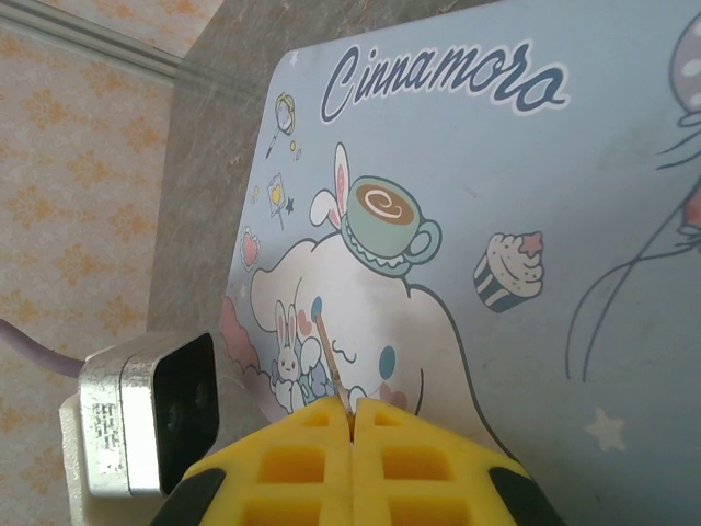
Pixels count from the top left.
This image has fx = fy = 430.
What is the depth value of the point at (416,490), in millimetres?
Close to 59mm.
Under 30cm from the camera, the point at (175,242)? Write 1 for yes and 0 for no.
0
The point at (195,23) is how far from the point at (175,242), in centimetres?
Estimated: 31.4cm.
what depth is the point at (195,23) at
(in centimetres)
Close to 59.6cm.
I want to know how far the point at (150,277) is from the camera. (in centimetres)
The depth is 67.5cm.
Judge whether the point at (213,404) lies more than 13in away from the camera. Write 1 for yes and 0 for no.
0
